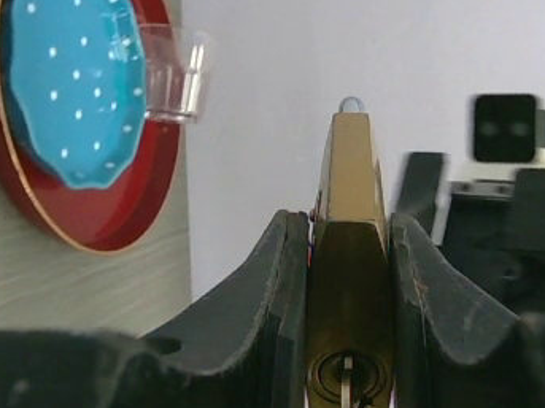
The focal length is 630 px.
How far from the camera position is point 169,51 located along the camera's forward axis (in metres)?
0.636

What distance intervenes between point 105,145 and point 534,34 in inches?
20.47

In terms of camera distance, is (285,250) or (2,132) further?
(2,132)

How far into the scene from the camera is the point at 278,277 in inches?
4.15

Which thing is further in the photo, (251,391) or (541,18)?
(541,18)

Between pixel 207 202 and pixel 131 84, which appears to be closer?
pixel 131 84

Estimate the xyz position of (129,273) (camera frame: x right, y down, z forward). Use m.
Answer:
(-0.141, 0.069, 0.659)

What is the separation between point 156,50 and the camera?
63.3 cm

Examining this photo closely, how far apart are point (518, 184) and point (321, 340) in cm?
20.4

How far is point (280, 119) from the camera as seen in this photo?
814mm

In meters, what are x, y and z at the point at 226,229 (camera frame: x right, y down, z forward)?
(-0.058, 0.032, 0.839)

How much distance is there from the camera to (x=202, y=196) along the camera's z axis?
2.767 feet

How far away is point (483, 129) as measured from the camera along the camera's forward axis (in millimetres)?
345

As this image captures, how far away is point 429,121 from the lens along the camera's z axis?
76.8 centimetres

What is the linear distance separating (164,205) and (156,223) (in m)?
0.027

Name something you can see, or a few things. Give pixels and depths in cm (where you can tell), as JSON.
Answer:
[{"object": "brass padlock", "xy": [350, 292], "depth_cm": 12.0}, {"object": "key", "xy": [347, 381], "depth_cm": 12.4}, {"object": "clear cup", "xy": [172, 73]}]

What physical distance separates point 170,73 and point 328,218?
0.546 m

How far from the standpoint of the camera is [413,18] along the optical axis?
76.4cm
